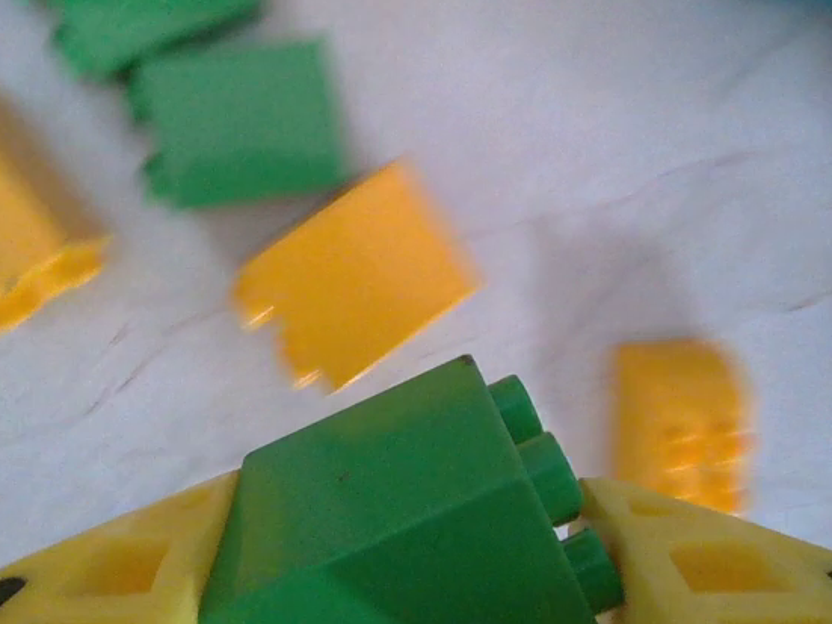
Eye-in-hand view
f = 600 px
What gripper opening do I need for the yellow lego at (369, 271)?
Answer:
The yellow lego at (369, 271): about 3.9 cm.
which one closer to camera, the green lego at (388, 525) or the yellow plastic brick at (23, 242)?
Answer:
Closer: the green lego
